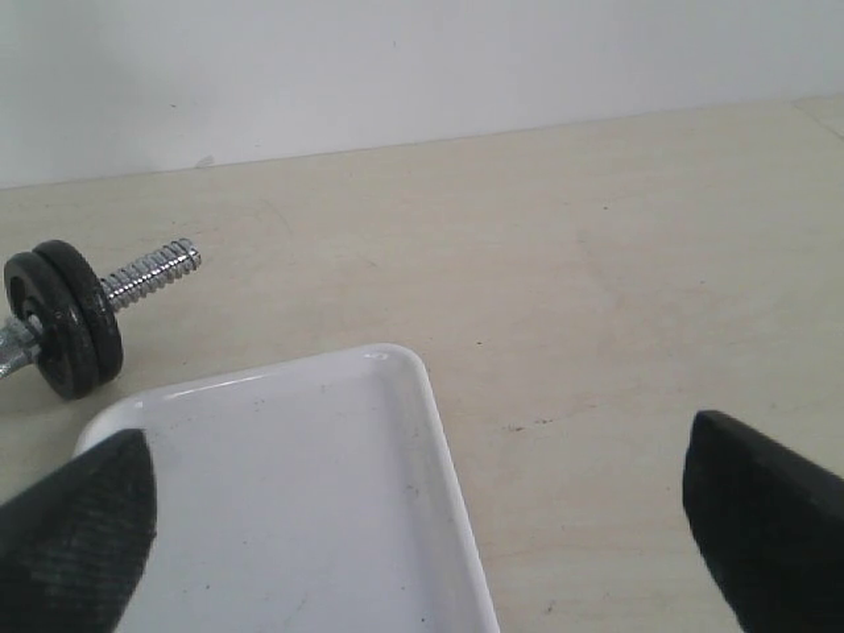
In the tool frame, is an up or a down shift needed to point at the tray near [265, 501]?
down
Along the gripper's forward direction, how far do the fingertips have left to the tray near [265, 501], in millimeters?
164
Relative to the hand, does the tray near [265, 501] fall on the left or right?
left
